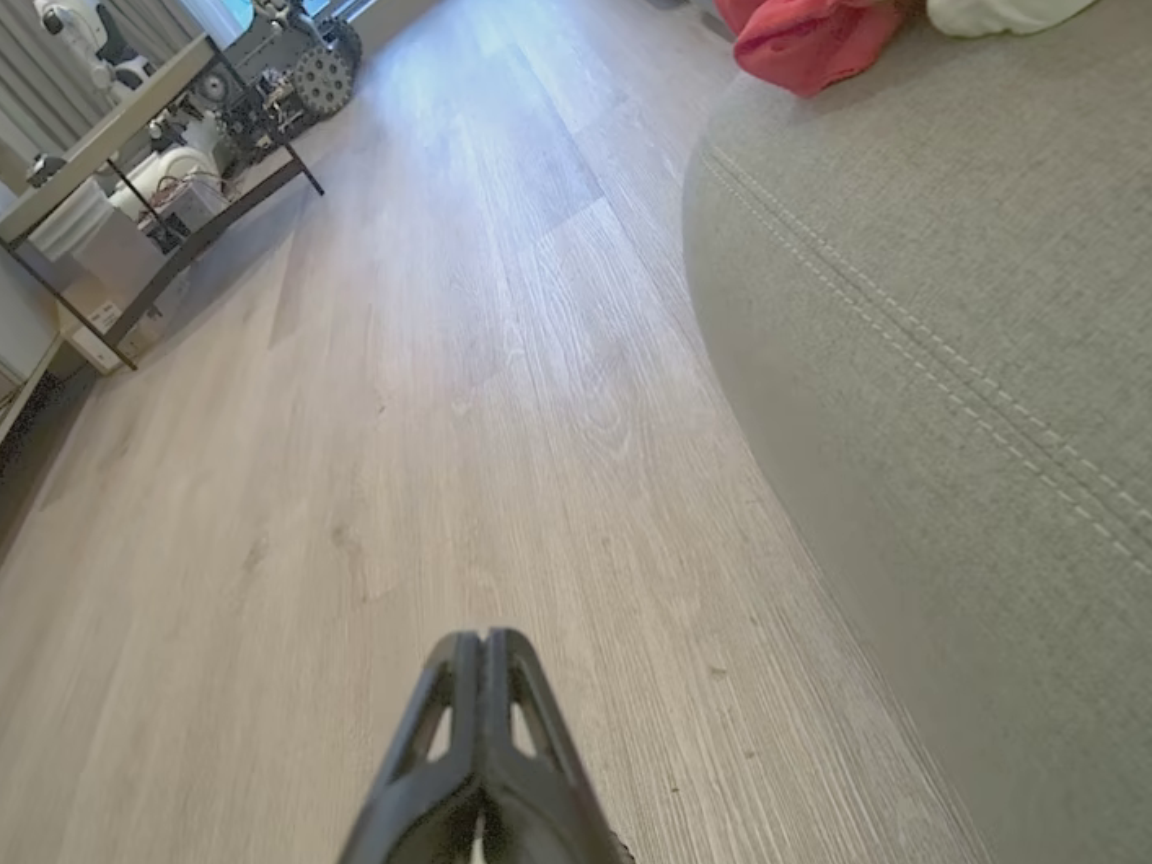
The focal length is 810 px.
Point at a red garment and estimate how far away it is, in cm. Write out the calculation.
Position in the image: (813, 30)
Edge pixels: (722, 17), (901, 17)
Size in the image = 901 - 722 = 179 px
Real size ≈ 7.1 cm
Distance from the camera = focal length * real size / size in the image = 810 * 7.1 / 179 = 32.1 cm
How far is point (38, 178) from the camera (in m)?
2.272
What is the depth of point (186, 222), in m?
2.681
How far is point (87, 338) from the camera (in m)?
2.273
